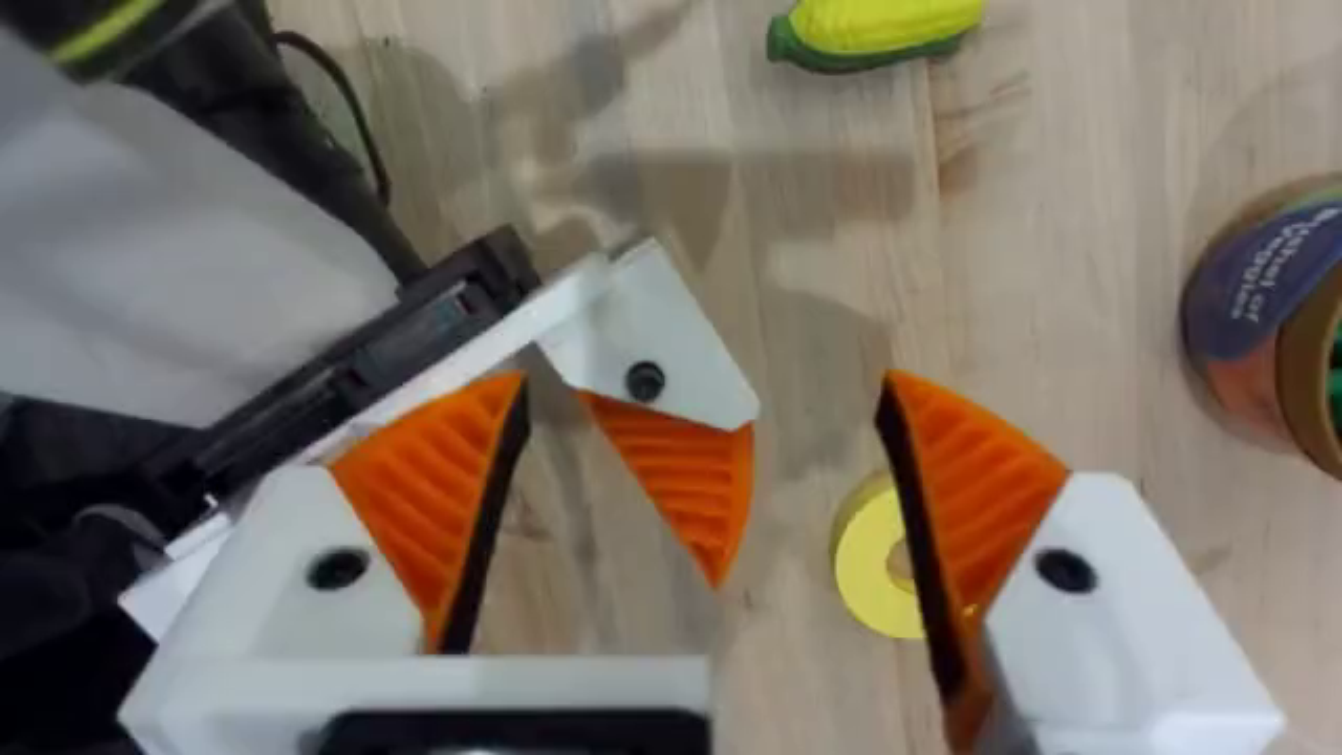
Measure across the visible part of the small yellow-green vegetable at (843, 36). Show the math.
Physical size ≈ 8.1 cm
Endpoints: (768, 36), (961, 36)
Size in pixels = 961 − 768 = 193 px
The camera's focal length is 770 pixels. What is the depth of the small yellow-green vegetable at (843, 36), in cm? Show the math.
Depth = focal length × physical size ÷ size in pixels = 770 × 8.1 ÷ 193 = 32.3 cm
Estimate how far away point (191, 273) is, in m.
0.139
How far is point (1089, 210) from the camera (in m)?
0.364
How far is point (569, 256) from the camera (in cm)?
36.8
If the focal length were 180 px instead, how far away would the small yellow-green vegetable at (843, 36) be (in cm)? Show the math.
Depth = focal length × physical size ÷ size in pixels = 180 × 8.1 ÷ 193 = 7.6 cm
